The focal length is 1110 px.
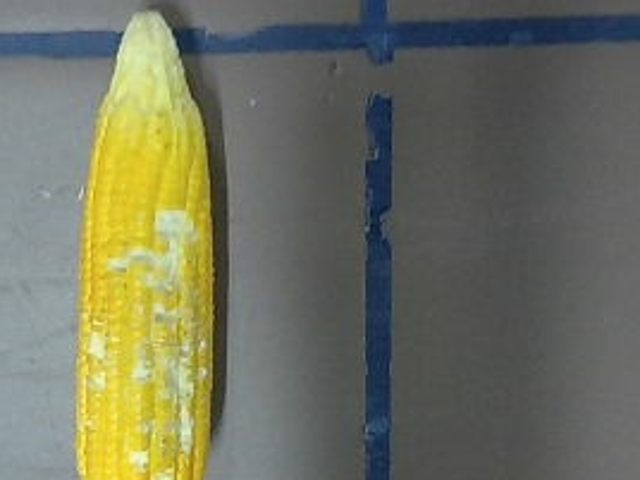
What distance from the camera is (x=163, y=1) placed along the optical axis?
0.406 m

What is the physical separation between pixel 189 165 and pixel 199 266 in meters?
0.035

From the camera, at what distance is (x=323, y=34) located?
41.3 centimetres

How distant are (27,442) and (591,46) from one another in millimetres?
266

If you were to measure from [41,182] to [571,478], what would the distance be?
244mm

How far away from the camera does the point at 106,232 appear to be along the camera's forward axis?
0.380 m

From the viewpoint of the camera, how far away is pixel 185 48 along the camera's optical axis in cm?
41.0

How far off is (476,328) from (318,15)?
0.445 feet

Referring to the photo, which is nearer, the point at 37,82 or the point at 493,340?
the point at 37,82

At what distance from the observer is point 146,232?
0.377m

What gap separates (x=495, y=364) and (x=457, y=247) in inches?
2.00

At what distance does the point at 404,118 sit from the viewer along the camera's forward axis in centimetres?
42.1

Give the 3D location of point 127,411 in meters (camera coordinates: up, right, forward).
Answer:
(-0.061, -0.068, 0.387)

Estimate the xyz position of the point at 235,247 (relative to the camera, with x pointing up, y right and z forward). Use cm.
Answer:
(-0.3, -3.3, 42.7)

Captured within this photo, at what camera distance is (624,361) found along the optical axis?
0.449 metres

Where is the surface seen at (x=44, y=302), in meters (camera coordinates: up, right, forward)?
(-0.024, -0.108, 0.426)

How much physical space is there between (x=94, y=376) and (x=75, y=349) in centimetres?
4.5

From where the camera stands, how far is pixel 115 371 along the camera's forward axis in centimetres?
38.5

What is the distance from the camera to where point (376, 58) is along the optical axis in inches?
16.38
